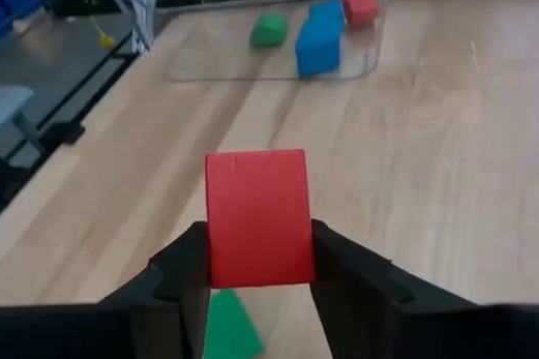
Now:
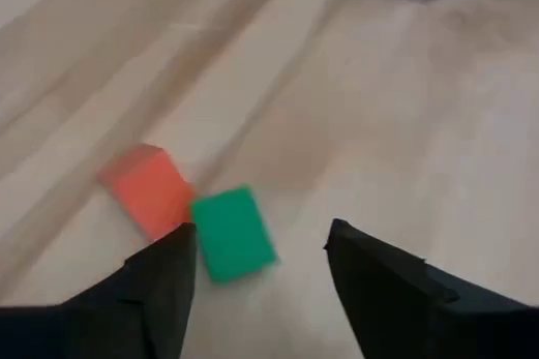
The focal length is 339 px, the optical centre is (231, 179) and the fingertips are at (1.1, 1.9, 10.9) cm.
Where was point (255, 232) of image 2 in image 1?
[244, 329]
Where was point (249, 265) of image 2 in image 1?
out of view
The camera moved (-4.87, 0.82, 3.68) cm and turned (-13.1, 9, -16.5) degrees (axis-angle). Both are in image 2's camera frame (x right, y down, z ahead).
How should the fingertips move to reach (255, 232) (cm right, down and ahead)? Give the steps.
In image 1: (244, 329)
Lens distortion: small
With the camera's turn undone = (244, 329) rotated by (13.1, -9, 16.5) degrees = (162, 236)
Shift in x = 162 - 255 = -93 px
Pixels from centre = 162 - 231 = -69 px
Depth = (focal length * move right - pixels from centre * move ahead) / shift = (339 * (-4.87) - (-69) * 3.68) / (-93) = (-1650.93 - (-253.92)) / (-93) = -1397.01 / (-93) = 15.0 cm
Right of the camera = (x - centre x) * depth / focal length = (255 - 231) * 15.0 / 339 = 1.1 cm
Down from the camera = (y - centre y) * depth / focal length = (232 - 179) * 15.0 / 339 = 2.3 cm
Offset = (right, down, depth) - fingertips = (1.1, 2.3, 15.0) - (1.1, 1.9, 10.9) = (0.0, 0.4, 4.1) cm
Between the fingers? no
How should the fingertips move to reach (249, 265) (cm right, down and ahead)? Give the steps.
In image 1: out of view, so can't triangulate
Depth ≈ 14.2 cm
Right of the camera = (x - centre x) * depth / focal length = (249 - 231) * 14.2 / 339 = 0.8 cm
Down from the camera = (y - centre y) * depth / focal length = (265 - 179) * 14.2 / 339 = 3.6 cm
Offset = (right, down, depth) - fingertips = (0.8, 3.6, 14.2) - (1.1, 1.9, 10.9) = (-0.3, 1.7, 3.3) cm
Between the fingers? no
